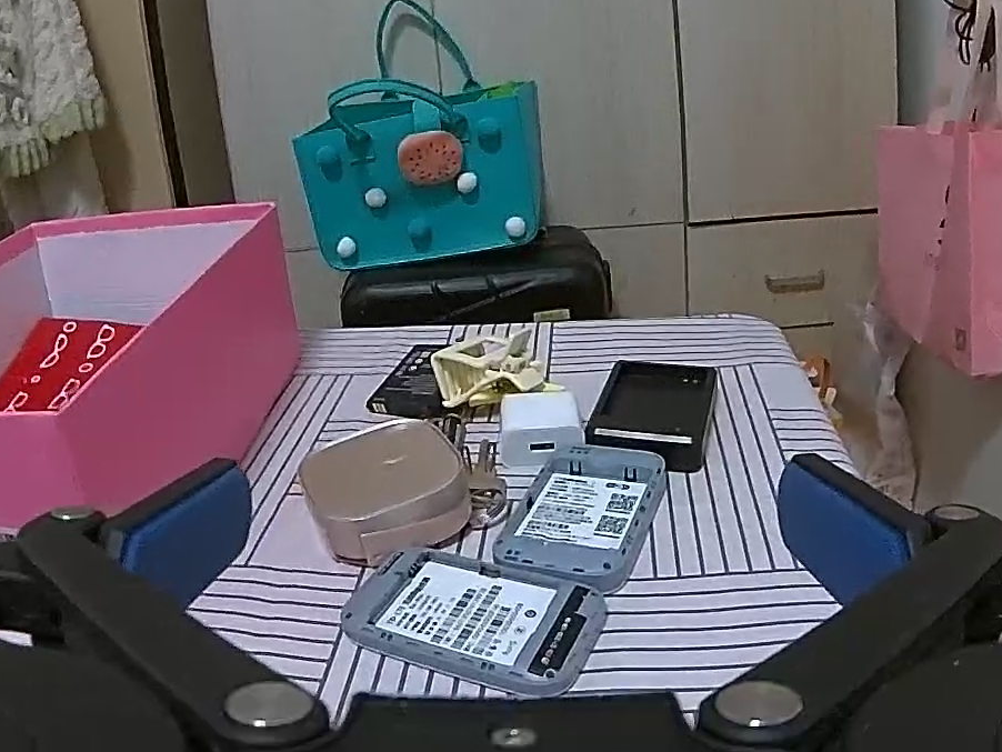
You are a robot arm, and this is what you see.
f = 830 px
To have a horizontal scan of the image reach the black cradle at (x=658, y=410) only after the black battery at (x=408, y=382), should it begin at the left or right edge?
Answer:
left
Using column numbers that increase to the right, is the column of the black cradle at (x=658, y=410) the smaller number compared with the black battery at (x=408, y=382)?
Answer:
no
